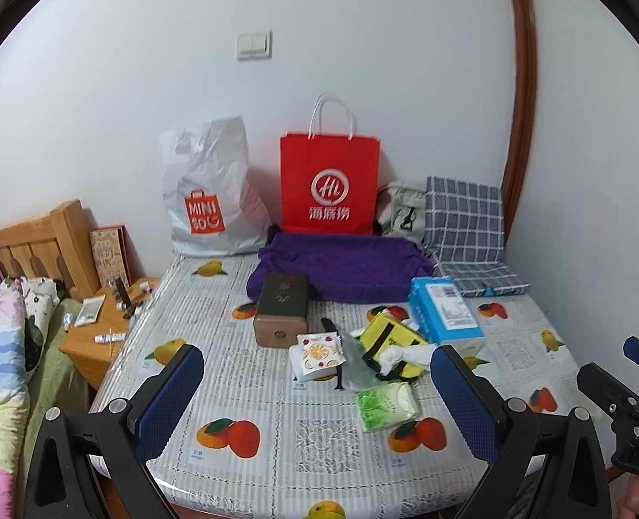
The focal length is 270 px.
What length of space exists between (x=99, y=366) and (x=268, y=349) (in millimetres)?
572

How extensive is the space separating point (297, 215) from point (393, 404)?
48.3 centimetres

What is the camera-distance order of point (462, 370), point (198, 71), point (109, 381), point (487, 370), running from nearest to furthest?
1. point (462, 370)
2. point (109, 381)
3. point (487, 370)
4. point (198, 71)

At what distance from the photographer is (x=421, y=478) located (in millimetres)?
234

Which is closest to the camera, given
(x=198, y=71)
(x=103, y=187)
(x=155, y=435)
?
(x=155, y=435)

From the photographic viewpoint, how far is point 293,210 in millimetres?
653

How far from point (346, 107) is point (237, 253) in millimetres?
472

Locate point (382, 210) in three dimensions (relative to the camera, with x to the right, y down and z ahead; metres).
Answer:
(0.166, -0.131, 0.700)

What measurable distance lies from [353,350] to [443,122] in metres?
0.67

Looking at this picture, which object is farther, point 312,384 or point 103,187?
point 103,187

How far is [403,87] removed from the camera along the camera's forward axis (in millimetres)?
605

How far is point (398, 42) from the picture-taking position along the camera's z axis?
0.54m

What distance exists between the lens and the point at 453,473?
233 millimetres

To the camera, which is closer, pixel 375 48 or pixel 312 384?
pixel 312 384

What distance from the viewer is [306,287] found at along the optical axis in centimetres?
45.5

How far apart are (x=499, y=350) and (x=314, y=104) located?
705 mm

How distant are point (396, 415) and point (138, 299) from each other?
81.8 centimetres

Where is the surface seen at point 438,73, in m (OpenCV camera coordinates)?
(0.331, -0.525, 0.578)

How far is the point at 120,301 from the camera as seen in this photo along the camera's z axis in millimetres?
691

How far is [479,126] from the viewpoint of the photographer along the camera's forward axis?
2.153 feet

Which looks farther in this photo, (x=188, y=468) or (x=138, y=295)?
(x=138, y=295)

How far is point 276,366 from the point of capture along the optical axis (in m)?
0.39

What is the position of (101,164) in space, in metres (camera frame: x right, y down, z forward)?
(-0.705, -0.318, 0.629)
